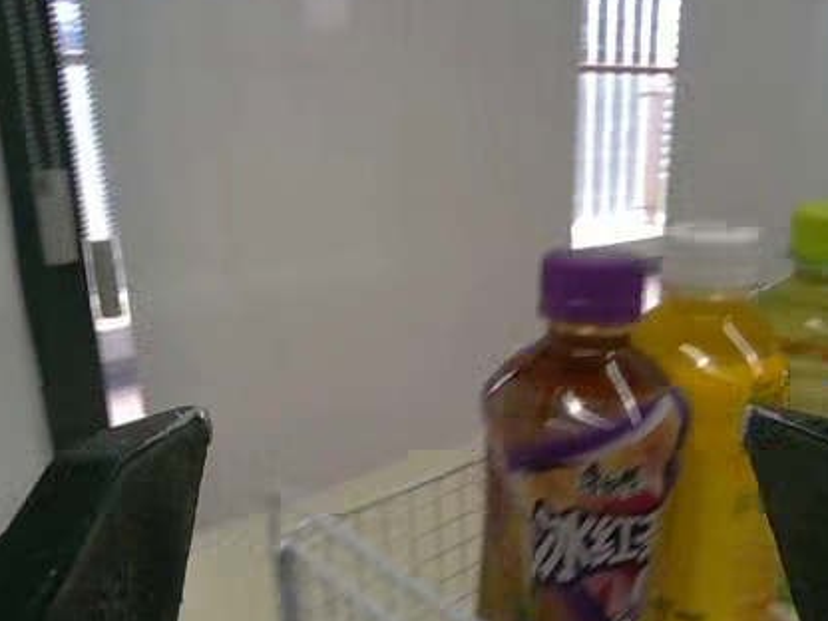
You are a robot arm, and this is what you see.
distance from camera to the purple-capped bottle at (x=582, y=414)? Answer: 0.207 m
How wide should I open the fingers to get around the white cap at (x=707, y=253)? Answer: 0.029 m
